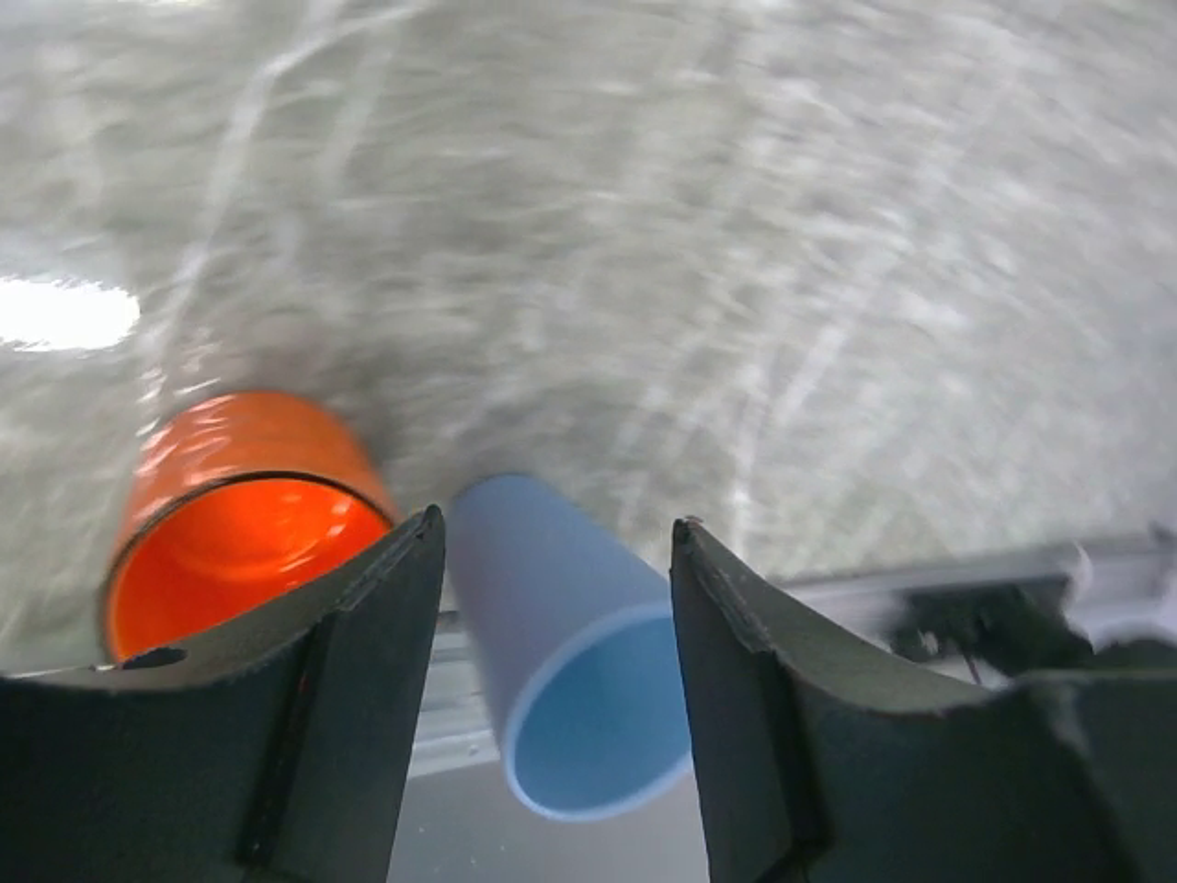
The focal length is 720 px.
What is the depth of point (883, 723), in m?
0.04
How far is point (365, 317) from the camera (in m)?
0.28
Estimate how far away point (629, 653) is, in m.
0.29
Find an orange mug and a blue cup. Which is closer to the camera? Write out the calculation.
Orange mug: at (260, 495), depth ≈ 28.0 cm
Blue cup: at (565, 611), depth ≈ 22.8 cm
Depths: 22.8 < 28.0
Closer: blue cup
